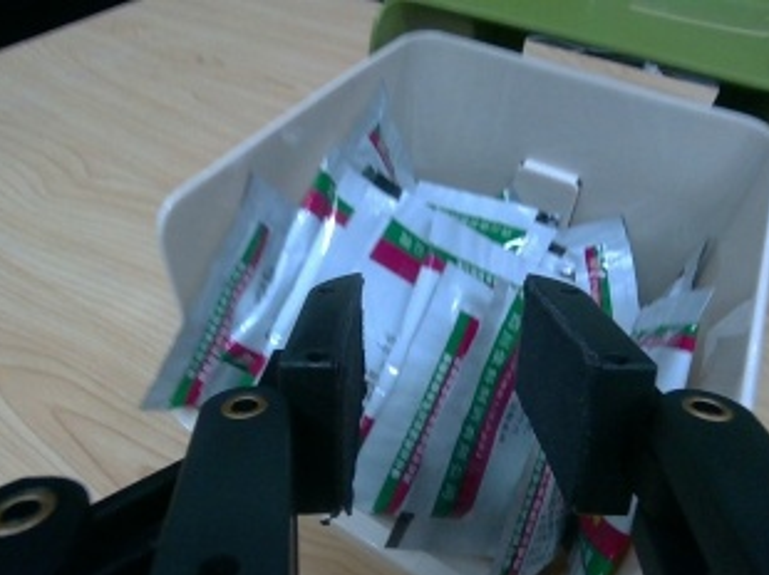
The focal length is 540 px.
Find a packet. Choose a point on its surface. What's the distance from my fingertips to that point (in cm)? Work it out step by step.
Where the fingertips would meet: at (431, 328), depth ≈ 11.2 cm
Packet: at (194, 375), depth ≈ 14.9 cm
Ahead = object depth − fingertip depth = 14.9 − 11.2 = 3.7 cm
Right of the fingertips ≈ -6.3 cm
Down from the fingertips ≈ 1.5 cm
Total distance = √(ahead² + right² + down²) = √(3.7² + (-6.3)² + 1.5²) = 7.5 cm
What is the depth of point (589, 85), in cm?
18.3
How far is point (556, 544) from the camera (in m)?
0.130
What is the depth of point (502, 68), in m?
0.193
